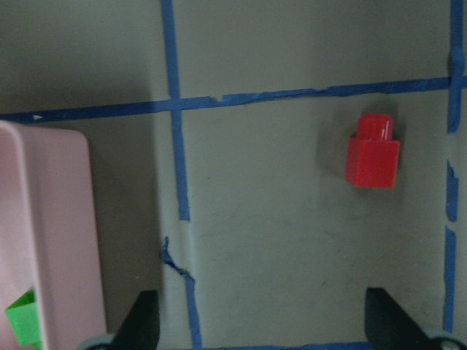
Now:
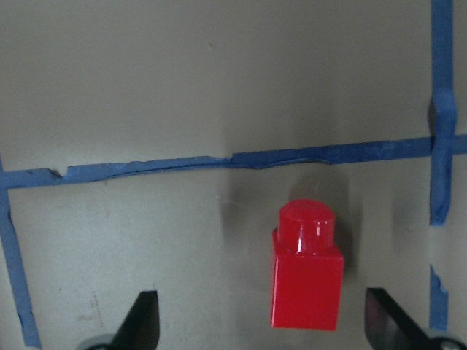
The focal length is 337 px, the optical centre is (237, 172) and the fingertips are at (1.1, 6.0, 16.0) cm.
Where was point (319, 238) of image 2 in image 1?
[384, 131]
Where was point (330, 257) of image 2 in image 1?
[391, 141]
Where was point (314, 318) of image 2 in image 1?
[380, 179]
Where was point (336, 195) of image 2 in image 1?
[390, 114]
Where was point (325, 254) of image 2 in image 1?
[388, 140]
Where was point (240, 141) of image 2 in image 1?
[332, 79]
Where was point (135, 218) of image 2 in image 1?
[262, 129]
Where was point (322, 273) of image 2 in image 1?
[387, 151]
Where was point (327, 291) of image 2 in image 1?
[389, 163]
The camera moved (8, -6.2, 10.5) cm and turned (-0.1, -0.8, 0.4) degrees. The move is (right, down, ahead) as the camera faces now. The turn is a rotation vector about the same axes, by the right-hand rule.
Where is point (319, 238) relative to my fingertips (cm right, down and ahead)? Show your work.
Same point in image 1: (384, 131)
Lens distortion: small
With the camera's turn undone = (384, 131) rotated by (0.1, 0.8, -0.4) degrees = (389, 129)
Disparity in y = 129 - 238 = -109 px
Pixels from centre = 129 - 172 = -43 px
Depth = (focal length * move down - pixels from centre * move ahead) / disparity = (337 * (-6.2) - (-43) * 10.5) / (-109) = (-2089.4 - (-451.5)) / (-109) = -1637.9 / (-109) = 15.0 cm
Right of the camera = (x - centre x) * depth / focal length = (319 - 237) * 15.0 / 337 = 3.6 cm
Down from the camera = (y - centre y) * depth / focal length = (238 - 172) * 15.0 / 337 = 2.9 cm
From the fingertips = (right, down, depth) - fingertips = (3.6, 2.9, 15.0) - (1.1, 6.0, 16.0) = (2.5, -3.1, -1.0) cm
Would closing now pinch that exact spot? no
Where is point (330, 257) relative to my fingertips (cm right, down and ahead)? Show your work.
Same point in image 1: (391, 141)
Lens distortion: small
With the camera's turn undone = (391, 141) rotated by (0.1, 0.8, -0.4) degrees = (397, 139)
Disparity in y = 139 - 257 = -118 px
Pixels from centre = 139 - 172 = -33 px
Depth = (focal length * move down - pixels from centre * move ahead) / disparity = (337 * (-6.2) - (-33) * 10.5) / (-118) = (-2089.4 - (-346.5)) / (-118) = -1742.9 / (-118) = 14.8 cm
Right of the camera = (x - centre x) * depth / focal length = (330 - 237) * 14.8 / 337 = 4.1 cm
Down from the camera = (y - centre y) * depth / focal length = (257 - 172) * 14.8 / 337 = 3.7 cm
From the fingertips = (right, down, depth) - fingertips = (4.1, 3.7, 14.8) - (1.1, 6.0, 16.0) = (3.0, -2.3, -1.2) cm
Would closing now pinch that exact spot? no
